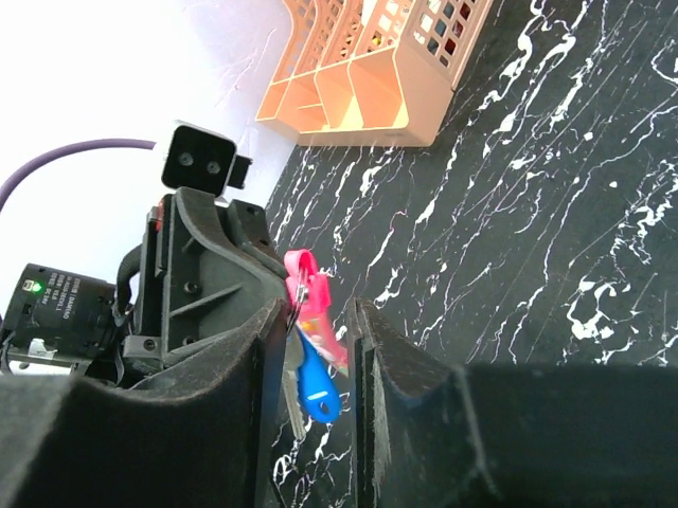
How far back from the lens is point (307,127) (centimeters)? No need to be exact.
62 cm
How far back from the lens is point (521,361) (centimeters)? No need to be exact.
30 cm
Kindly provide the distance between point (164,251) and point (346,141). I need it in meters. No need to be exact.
0.39 m
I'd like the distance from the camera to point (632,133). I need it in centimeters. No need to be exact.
29 cm
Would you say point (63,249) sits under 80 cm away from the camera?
yes
